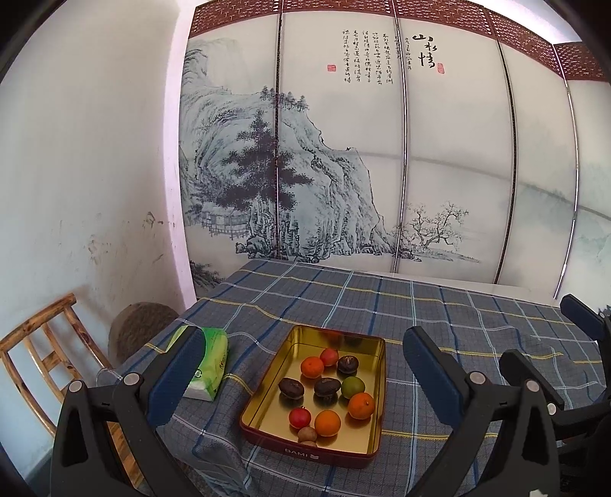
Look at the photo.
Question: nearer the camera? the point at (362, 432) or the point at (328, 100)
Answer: point at (362, 432)

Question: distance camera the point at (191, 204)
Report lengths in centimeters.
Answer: 99.5

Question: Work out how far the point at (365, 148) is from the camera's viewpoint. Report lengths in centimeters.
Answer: 78.9

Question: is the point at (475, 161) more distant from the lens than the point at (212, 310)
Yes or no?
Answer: Yes.

